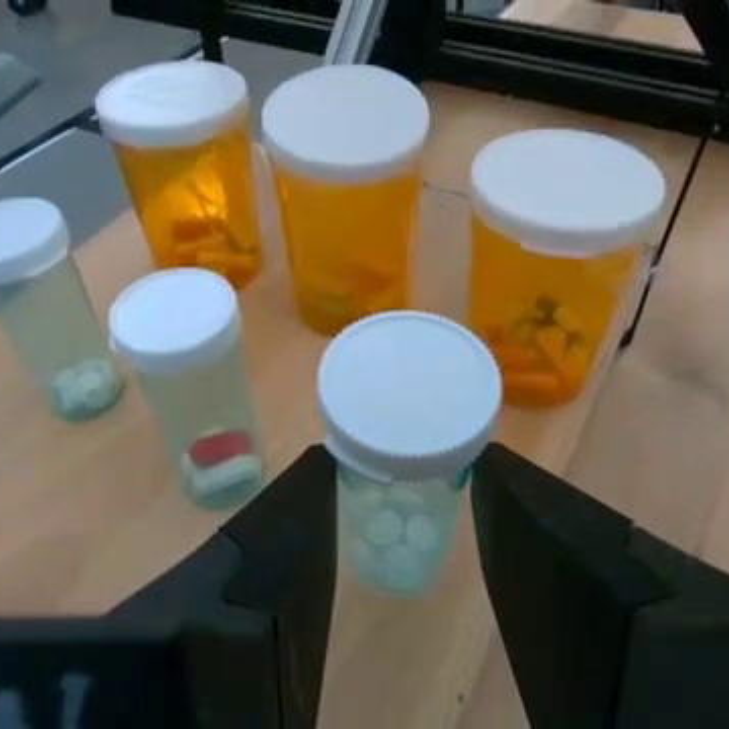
If one person said the small bottle at column 9, row 241 is left of the white cap at column 410, row 381 and another said the white cap at column 410, row 381 is left of the small bottle at column 9, row 241, which claim would be right, the second claim or the first claim?
Options: the first claim | the second claim
Answer:
the first claim
Name the side of the small bottle at column 9, row 241 where the white cap at column 410, row 381 is, left or right.
Options: left | right
Answer:
right
Were both items moved onto the same ray from the camera without changing their distances, which would be the occluder, the white cap at column 410, row 381 or the small bottle at column 9, row 241?
Options: the white cap | the small bottle
Answer:
the white cap
